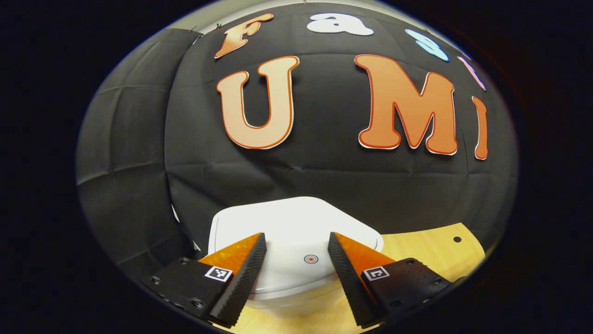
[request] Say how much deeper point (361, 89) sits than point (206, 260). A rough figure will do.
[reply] Roughly 23 centimeters.
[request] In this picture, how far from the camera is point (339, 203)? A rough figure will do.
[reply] Roughly 44 centimeters.
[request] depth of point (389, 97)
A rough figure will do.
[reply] Roughly 29 centimeters.
